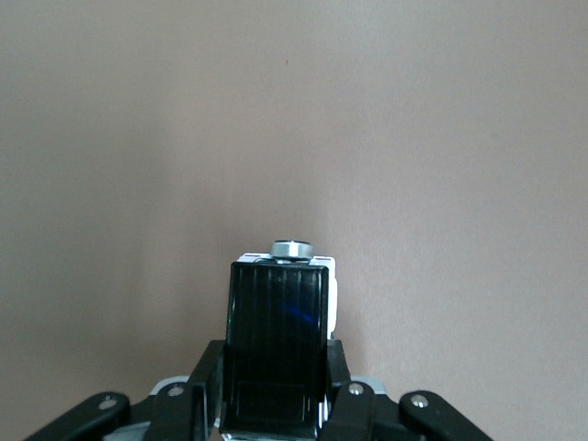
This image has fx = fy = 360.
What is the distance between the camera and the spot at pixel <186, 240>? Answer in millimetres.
That's 206 mm.
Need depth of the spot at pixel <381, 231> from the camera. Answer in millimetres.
It's about 202 mm away.
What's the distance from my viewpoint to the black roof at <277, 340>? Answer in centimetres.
Roughly 13.9 cm.
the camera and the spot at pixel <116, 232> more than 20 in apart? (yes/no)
No
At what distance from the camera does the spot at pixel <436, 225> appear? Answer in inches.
7.9 in, roughly.
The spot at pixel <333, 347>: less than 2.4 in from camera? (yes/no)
No
